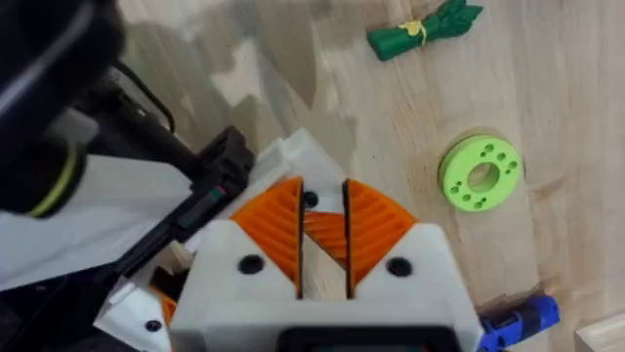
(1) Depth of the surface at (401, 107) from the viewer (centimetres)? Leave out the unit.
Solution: 37.5
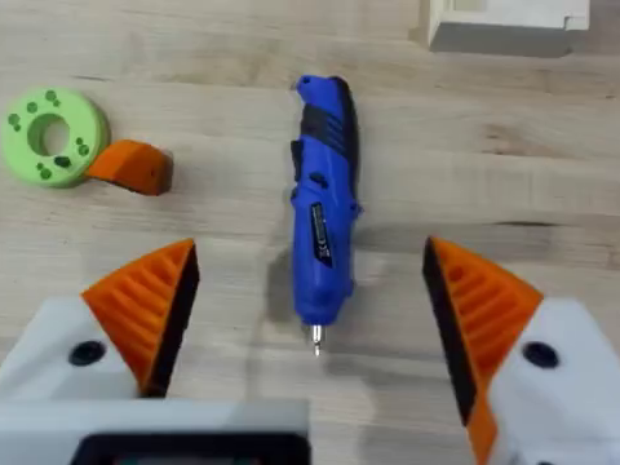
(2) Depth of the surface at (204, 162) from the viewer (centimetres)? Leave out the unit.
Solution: 41.8
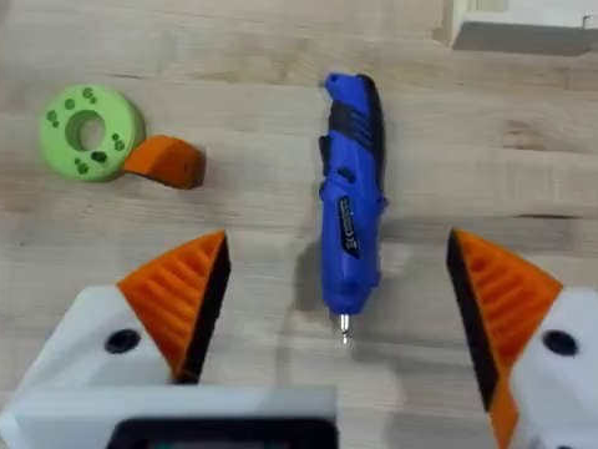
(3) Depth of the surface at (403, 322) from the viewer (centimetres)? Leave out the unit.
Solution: 39.8
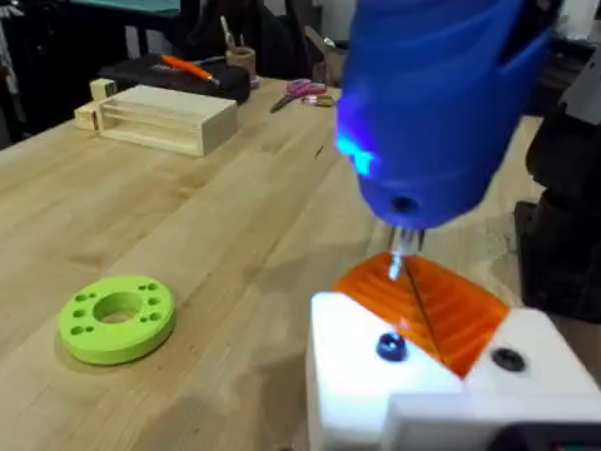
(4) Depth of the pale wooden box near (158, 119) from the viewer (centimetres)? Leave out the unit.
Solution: 67.7
